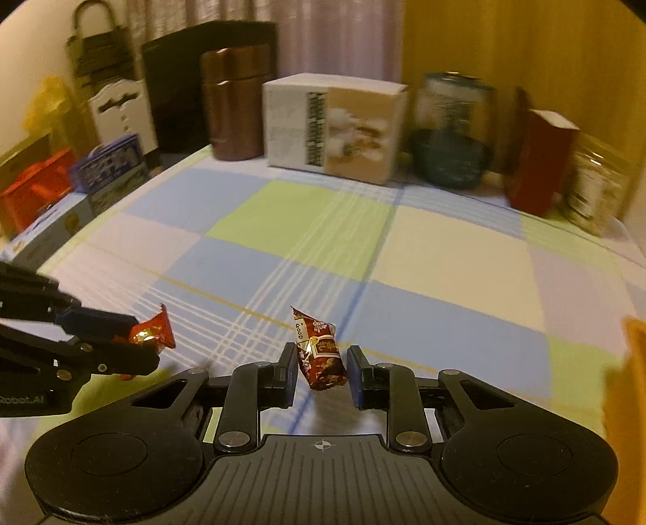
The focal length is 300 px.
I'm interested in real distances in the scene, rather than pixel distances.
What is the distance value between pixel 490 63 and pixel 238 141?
0.44 metres

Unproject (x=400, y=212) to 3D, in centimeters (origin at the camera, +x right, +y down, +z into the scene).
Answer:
(9.5, -8.1, 34.9)

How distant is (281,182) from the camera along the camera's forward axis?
1.319ft

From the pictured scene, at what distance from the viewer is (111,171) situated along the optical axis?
2.138 ft

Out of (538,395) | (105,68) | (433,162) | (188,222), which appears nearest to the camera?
(538,395)

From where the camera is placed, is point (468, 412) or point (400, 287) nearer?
point (468, 412)

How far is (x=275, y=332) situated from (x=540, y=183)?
1.266ft

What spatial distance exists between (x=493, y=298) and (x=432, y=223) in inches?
4.92

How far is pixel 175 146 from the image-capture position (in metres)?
0.77

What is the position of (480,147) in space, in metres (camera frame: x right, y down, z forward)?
(0.219, -0.182, 0.347)

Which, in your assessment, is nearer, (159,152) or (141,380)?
(141,380)

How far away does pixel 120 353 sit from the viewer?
0.13 metres

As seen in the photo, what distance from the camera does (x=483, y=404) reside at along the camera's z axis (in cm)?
7.4

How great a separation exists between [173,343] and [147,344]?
15 mm

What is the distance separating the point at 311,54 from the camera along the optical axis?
1.11 m

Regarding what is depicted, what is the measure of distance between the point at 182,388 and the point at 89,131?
1376 millimetres

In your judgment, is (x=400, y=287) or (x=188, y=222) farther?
(x=188, y=222)

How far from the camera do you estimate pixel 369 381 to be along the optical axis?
0.10 metres

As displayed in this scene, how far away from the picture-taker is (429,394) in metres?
0.09

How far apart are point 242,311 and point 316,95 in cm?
29.4

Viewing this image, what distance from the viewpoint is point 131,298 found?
24.0 centimetres

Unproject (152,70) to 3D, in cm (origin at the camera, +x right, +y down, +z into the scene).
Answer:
(-48.5, -60.1, 61.4)

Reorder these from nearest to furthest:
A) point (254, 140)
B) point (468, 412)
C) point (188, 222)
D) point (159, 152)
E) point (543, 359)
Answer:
point (468, 412) → point (543, 359) → point (188, 222) → point (254, 140) → point (159, 152)
